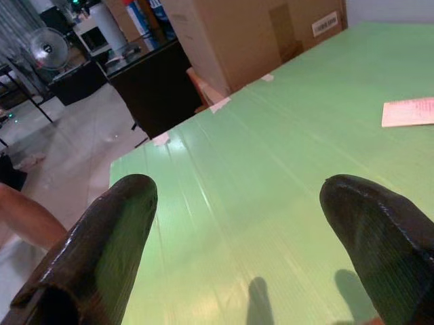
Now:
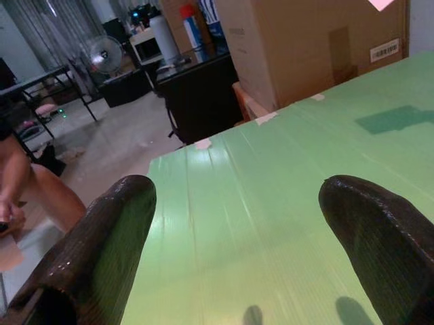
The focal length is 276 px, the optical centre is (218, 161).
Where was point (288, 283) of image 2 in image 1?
[248, 270]
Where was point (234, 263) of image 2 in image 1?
[199, 258]
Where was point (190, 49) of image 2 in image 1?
[138, 36]
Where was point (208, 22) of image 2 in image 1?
[152, 6]
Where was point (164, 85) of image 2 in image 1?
[115, 79]
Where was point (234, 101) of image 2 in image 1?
[191, 87]
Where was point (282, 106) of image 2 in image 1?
[235, 90]
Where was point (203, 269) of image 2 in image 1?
[170, 268]
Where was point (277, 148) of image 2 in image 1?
[232, 136]
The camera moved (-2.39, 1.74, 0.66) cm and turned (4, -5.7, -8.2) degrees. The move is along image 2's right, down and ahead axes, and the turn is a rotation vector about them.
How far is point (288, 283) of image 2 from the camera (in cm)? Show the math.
Match in image 1: (248, 270)
Lens distortion: small
Without the rotation = (248, 270) rotated by (-4, 5.7, 8.2) degrees = (259, 300)
Shift in x = 259 − 288 = -29 px
Pixels from centre = 259 − 218 = 41 px
Depth = (focal length × move right − pixels from centre × move ahead) / shift = (276 × (-2.39) − 41 × 0.66) / (-29) = (-659.64 − 27.06) / (-29) = -686.7 / (-29) = 23.7 cm
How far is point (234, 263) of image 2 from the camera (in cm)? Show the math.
Match in image 1: (199, 258)
Lens distortion: small
Without the rotation = (199, 258) rotated by (-4, 5.7, 8.2) degrees = (211, 278)
Shift in x = 211 − 234 = -23 px
Pixels from centre = 211 − 218 = -7 px
Depth = (focal length × move right − pixels from centre × move ahead) / shift = (276 × (-2.39) − (-7) × 0.66) / (-23) = (-659.64 − (-4.62)) / (-23) = -655.02 / (-23) = 28.5 cm
